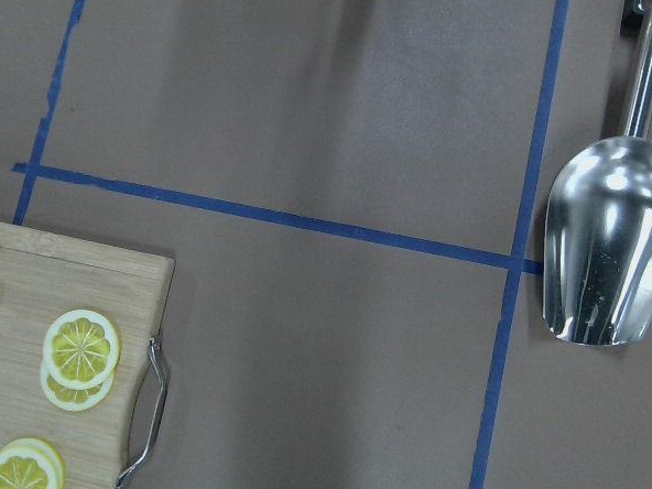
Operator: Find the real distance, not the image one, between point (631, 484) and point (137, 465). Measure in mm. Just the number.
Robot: 363
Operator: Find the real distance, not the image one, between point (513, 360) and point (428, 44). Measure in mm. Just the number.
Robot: 256
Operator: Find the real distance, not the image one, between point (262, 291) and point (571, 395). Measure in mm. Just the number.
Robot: 242
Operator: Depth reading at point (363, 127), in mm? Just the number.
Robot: 408
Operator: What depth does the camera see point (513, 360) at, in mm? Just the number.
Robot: 376
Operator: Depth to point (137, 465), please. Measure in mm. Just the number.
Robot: 386
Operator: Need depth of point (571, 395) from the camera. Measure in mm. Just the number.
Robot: 369
